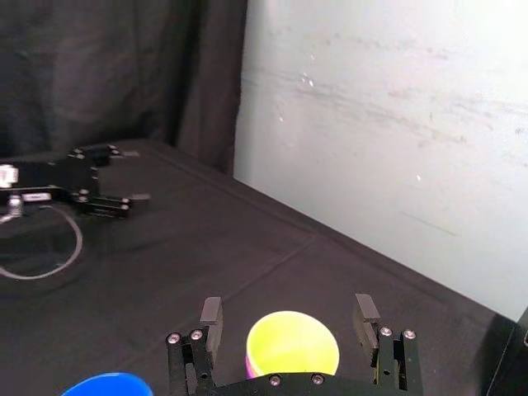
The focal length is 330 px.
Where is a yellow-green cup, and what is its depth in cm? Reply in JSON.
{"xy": [289, 341], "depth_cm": 26.2}
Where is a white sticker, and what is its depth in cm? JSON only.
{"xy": [8, 171], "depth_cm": 33.0}
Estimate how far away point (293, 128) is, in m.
0.878
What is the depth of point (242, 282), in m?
0.411
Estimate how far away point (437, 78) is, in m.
0.603
